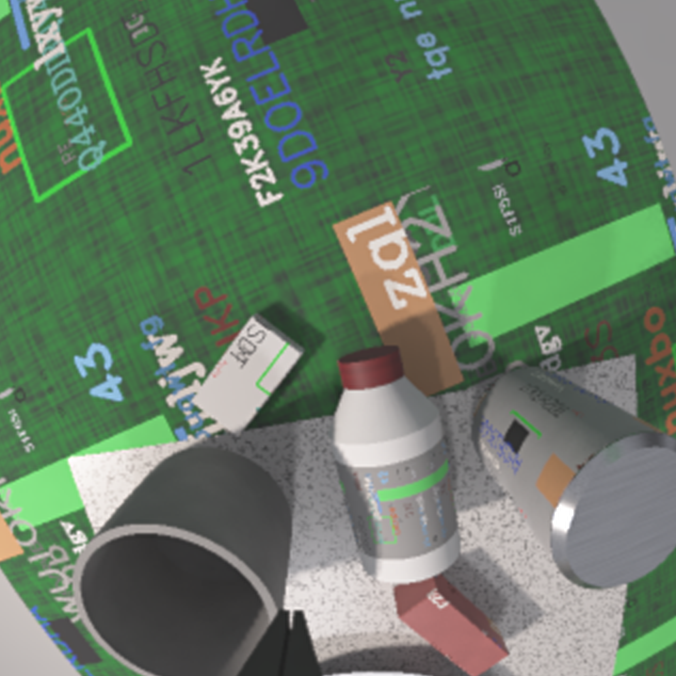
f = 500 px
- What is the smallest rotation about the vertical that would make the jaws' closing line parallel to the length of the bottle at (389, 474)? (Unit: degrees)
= 76
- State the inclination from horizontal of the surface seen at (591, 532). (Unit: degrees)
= 0
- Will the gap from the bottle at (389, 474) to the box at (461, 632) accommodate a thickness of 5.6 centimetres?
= no
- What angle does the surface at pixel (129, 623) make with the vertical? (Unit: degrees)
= 0
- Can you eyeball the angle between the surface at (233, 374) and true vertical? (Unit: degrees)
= 90
